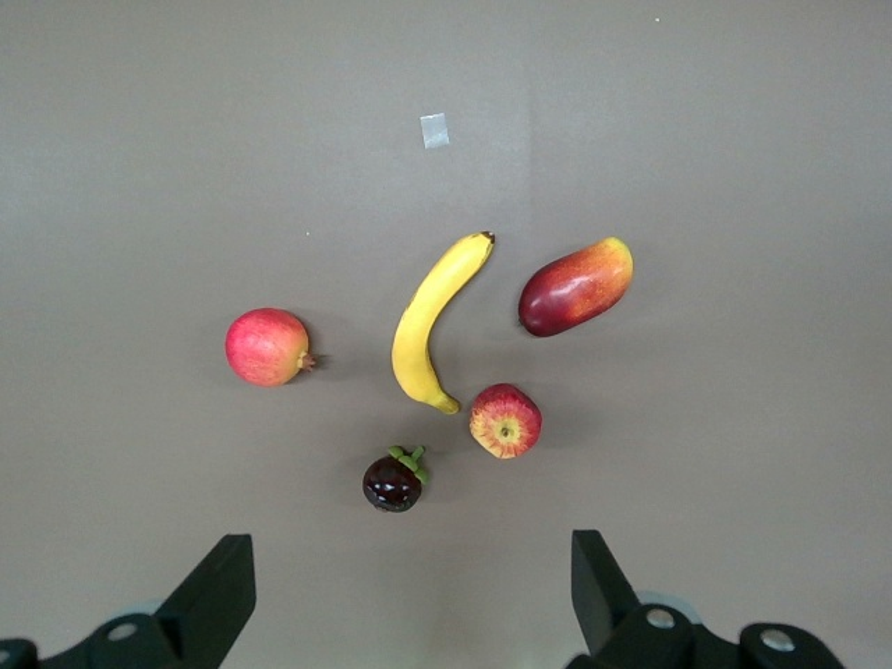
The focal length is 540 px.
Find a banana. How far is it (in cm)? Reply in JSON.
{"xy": [463, 261], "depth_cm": 51.3}
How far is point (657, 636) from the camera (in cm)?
9.9
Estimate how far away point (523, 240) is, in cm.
54.1
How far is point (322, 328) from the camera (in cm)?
56.8
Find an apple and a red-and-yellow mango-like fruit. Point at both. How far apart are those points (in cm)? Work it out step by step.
Apple: pixel (506, 418), depth ~ 51.6 cm
Red-and-yellow mango-like fruit: pixel (577, 286), depth ~ 49.2 cm
Difference across the image ~ 13.9 cm
Depth difference = 51.6 - 49.2 = 2.4 cm
Total distance = sqrt(difference across the image**2 + depth difference**2) = sqrt(13.9**2 + 2.4**2) = 14.1 cm
